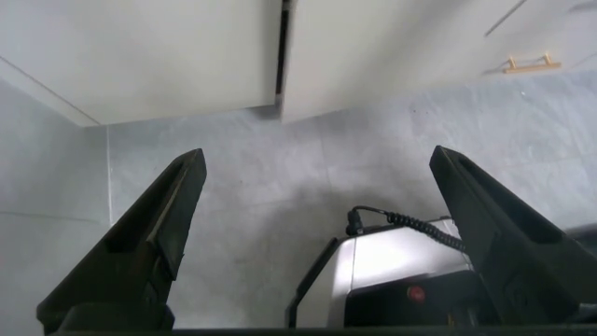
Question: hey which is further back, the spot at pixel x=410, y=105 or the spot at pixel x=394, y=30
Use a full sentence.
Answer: Between the spot at pixel x=410, y=105 and the spot at pixel x=394, y=30, the more distant from the lens is the spot at pixel x=410, y=105.

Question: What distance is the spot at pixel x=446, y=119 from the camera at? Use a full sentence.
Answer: The distance from the camera to the spot at pixel x=446, y=119 is 36.1 inches.

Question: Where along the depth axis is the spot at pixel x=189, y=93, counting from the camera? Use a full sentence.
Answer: The camera sees the spot at pixel x=189, y=93 at a depth of 24.6 inches.

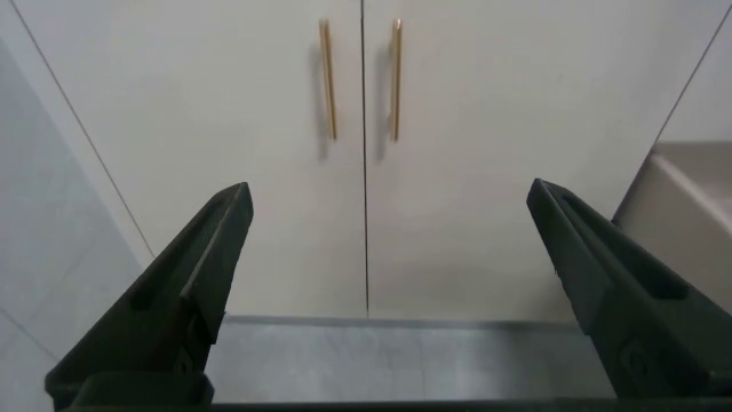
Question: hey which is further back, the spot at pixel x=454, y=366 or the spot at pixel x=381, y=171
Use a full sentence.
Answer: Between the spot at pixel x=454, y=366 and the spot at pixel x=381, y=171, the more distant from the lens is the spot at pixel x=454, y=366.

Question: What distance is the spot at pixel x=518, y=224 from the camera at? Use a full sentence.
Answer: The distance from the camera to the spot at pixel x=518, y=224 is 25.1 inches.

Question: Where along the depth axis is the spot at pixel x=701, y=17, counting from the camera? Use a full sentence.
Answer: The camera sees the spot at pixel x=701, y=17 at a depth of 16.7 inches.

